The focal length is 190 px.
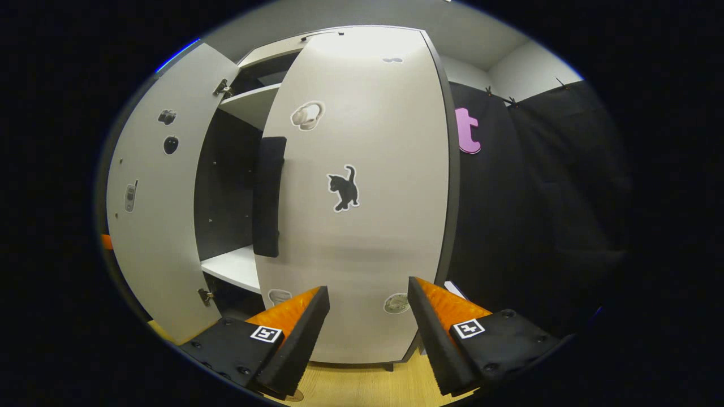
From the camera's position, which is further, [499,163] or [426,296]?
[499,163]

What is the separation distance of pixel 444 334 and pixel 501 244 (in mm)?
906

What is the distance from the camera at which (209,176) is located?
343 millimetres

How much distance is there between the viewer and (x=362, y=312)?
0.771 ft

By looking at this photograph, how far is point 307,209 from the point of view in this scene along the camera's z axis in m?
0.226

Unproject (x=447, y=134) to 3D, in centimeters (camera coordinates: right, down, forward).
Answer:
(12.6, -12.3, 22.6)

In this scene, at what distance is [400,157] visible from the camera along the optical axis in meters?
0.225

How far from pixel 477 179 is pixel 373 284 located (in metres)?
0.750

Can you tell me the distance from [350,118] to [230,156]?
42.6 cm

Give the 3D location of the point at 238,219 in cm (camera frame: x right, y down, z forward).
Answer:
(-39.7, 4.0, 48.7)

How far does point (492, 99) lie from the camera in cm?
69.1

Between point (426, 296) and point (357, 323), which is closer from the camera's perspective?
point (426, 296)

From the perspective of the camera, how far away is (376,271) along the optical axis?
23.1cm

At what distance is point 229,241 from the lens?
17.24 inches

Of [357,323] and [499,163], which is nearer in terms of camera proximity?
[357,323]

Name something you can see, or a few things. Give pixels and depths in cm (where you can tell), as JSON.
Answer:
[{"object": "white shelf", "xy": [235, 265], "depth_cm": 35.2}, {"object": "black handle", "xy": [268, 198]}]

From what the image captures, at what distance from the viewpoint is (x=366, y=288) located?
23.2cm
